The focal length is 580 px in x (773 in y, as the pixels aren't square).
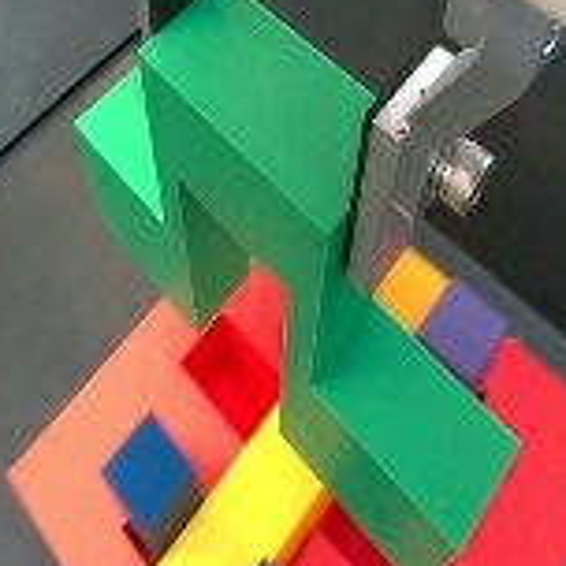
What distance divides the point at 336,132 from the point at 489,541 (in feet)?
0.684

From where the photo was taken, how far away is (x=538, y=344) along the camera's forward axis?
0.390 metres

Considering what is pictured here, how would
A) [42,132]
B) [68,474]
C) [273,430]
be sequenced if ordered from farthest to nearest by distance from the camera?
[42,132], [68,474], [273,430]

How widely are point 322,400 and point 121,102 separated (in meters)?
0.114

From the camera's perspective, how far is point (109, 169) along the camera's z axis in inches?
8.13

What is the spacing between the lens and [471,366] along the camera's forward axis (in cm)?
26.3

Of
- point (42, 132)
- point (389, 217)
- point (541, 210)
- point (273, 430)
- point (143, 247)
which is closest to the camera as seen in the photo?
point (389, 217)

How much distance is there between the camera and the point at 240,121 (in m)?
0.137

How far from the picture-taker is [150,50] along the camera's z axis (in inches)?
5.80

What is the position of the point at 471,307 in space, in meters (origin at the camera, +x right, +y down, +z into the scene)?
(0.086, 0.008, 0.276)

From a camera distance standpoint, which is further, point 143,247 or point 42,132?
point 42,132

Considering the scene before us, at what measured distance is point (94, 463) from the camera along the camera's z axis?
0.994ft

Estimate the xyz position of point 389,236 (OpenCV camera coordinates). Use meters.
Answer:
(0.022, -0.008, 0.126)

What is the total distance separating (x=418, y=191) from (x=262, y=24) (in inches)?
2.30

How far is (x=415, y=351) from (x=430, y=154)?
76mm

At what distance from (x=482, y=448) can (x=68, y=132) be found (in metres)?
0.414

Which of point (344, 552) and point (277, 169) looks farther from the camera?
point (344, 552)

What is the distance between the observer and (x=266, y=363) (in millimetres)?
330

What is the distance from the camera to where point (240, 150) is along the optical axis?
13.4 cm

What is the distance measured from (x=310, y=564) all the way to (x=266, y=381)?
89 millimetres

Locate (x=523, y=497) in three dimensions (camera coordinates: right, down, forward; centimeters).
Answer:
(11.7, 7.9, 29.3)

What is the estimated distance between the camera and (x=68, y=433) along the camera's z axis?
31.0 centimetres

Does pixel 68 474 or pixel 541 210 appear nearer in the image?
pixel 68 474
